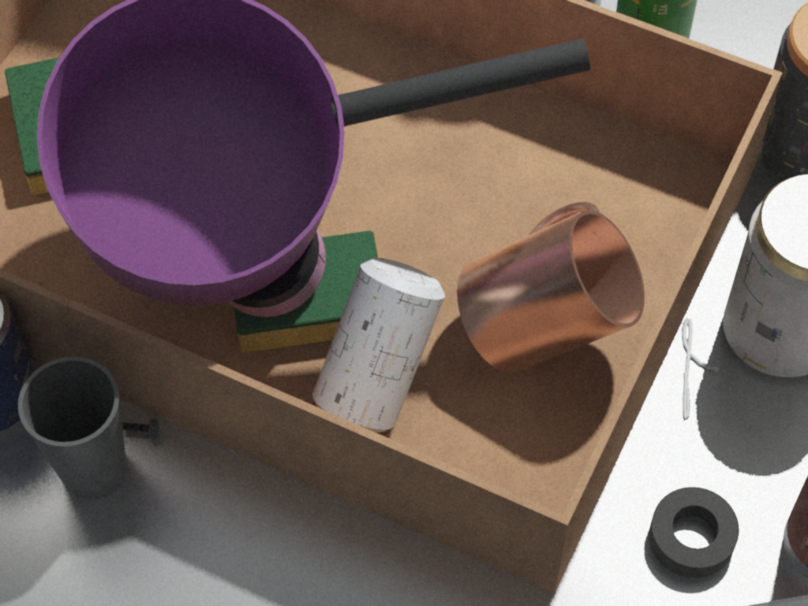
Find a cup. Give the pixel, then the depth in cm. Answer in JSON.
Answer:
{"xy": [73, 415], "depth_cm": 125.6}

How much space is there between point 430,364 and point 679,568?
23.8cm

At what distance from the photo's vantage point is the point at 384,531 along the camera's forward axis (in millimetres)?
1256

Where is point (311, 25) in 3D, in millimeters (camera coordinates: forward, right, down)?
(1483, -77, -232)

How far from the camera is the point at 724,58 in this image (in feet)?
4.321

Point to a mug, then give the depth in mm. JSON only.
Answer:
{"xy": [546, 292], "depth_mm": 1224}

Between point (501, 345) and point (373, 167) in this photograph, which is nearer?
point (501, 345)

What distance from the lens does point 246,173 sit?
1275 millimetres

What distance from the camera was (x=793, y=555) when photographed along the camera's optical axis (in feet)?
4.045

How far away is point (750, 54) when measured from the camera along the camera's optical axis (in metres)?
1.469

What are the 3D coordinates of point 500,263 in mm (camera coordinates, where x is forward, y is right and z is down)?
(1257, 68, -28)

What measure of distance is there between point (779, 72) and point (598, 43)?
0.471ft

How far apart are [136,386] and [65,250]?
156 millimetres

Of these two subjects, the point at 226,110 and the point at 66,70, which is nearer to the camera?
the point at 66,70

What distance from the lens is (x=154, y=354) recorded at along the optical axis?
47.68 inches

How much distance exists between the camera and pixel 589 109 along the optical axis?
1.438 metres

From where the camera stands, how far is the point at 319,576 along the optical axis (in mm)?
1239

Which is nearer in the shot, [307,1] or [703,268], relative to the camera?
[703,268]

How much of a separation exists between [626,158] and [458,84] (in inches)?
11.11
